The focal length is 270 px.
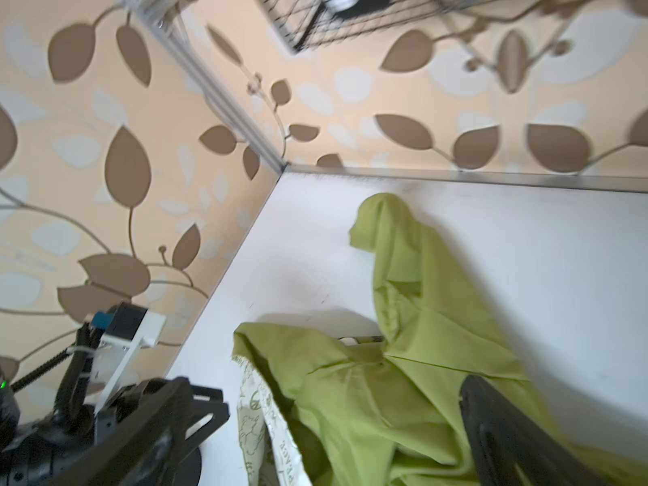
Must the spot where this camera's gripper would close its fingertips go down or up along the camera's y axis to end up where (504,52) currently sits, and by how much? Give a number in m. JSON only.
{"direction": "up", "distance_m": 0.260}

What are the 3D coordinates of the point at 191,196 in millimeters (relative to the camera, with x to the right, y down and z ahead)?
(-327, -109, 674)

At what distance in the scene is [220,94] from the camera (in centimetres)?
65.0

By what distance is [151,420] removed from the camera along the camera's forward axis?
7.9 cm

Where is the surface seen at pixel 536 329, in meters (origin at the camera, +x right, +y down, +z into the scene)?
(0.259, 0.098, 0.329)

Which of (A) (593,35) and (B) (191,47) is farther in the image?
(B) (191,47)

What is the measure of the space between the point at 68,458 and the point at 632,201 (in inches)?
26.09

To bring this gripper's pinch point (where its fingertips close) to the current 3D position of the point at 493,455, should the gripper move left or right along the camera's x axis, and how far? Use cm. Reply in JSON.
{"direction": "right", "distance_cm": 4.6}

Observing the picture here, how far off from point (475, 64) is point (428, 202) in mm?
207

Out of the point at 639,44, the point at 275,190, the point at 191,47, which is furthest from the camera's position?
the point at 275,190

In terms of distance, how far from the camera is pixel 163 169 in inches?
24.27

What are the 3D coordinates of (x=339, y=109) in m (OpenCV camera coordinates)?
(0.030, -0.242, 0.517)

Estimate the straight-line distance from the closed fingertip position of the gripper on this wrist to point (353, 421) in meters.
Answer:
0.234

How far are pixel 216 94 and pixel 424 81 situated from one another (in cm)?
49.4

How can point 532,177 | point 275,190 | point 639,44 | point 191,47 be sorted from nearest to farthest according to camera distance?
point 639,44 → point 532,177 → point 191,47 → point 275,190

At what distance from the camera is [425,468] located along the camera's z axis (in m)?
0.256

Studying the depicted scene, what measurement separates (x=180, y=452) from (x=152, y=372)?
29.14 inches

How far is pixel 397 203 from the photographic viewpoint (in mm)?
427

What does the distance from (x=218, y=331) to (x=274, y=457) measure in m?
0.289

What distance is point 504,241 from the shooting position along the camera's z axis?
0.392 meters

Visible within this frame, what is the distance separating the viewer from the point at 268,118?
2.165ft

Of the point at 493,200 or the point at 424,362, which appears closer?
the point at 424,362

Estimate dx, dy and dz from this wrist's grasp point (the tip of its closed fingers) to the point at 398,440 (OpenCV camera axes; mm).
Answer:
(72, 129, 168)

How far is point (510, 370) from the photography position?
278 mm

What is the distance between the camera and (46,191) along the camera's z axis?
0.487 metres

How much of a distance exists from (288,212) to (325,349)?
377mm

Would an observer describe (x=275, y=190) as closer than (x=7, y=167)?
No
